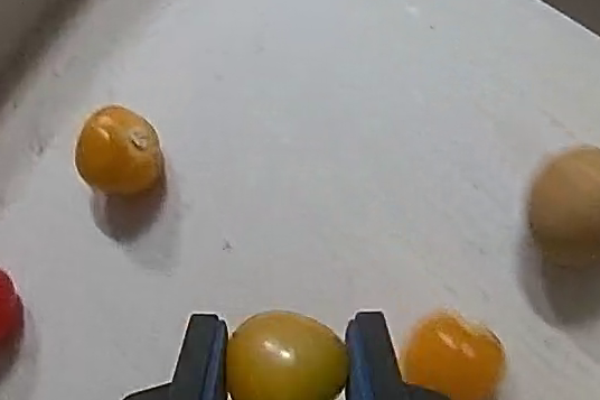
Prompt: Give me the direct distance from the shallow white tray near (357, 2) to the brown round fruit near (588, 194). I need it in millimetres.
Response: 81 millimetres

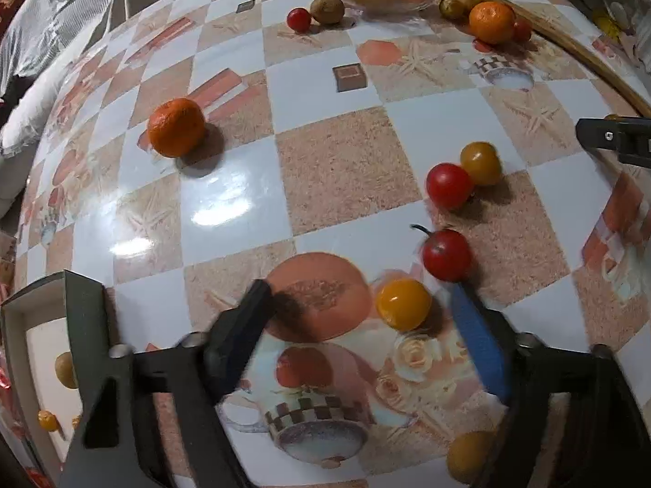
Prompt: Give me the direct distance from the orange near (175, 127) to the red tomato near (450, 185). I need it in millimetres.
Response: 151 millimetres

